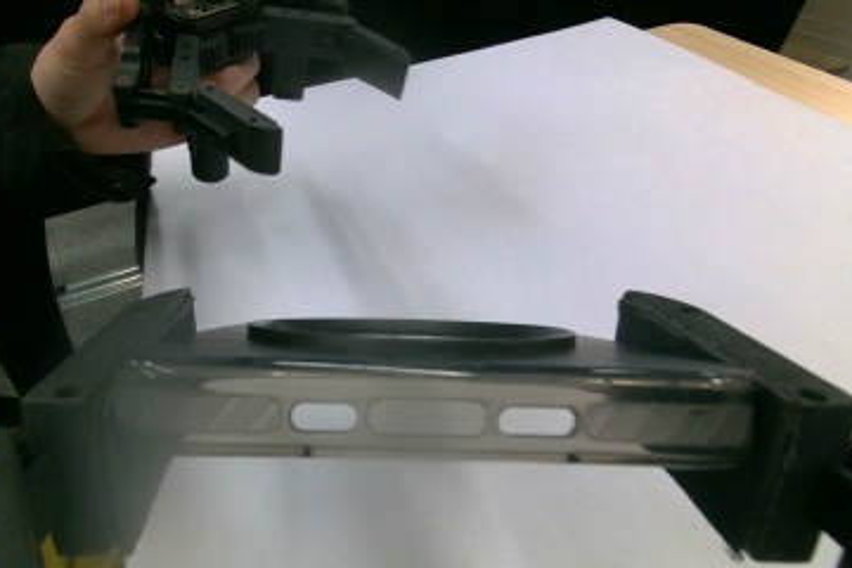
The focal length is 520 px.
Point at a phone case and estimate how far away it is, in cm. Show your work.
Location: (424, 417)
Edges: (112, 382), (749, 397)
Apparent size = sqrt((749 - 112)^2 + (397 - 382)^2) = 637 px
Actual size: about 8.4 cm
Depth = focal length * actual size / apparent size = 520 * 8.4 / 637 = 6.9 cm
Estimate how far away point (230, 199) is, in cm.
39.0
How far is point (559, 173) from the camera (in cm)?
36.3
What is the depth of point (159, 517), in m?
0.220
